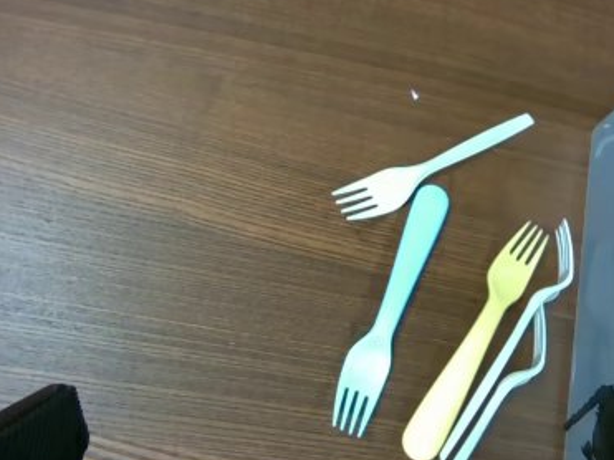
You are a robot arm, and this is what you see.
- Checking: how far is the spot at pixel column 60, row 126 from my camera right now (m)? A rough figure will do.
- approx. 0.33 meters
- In terms of distance to the camera, which is greater: the spot at pixel column 75, row 363 or the spot at pixel column 229, row 12?
- the spot at pixel column 229, row 12
- From this vantage point, how far off is the spot at pixel column 93, row 333 (m)? A rough figure will do.
- approx. 0.29 meters
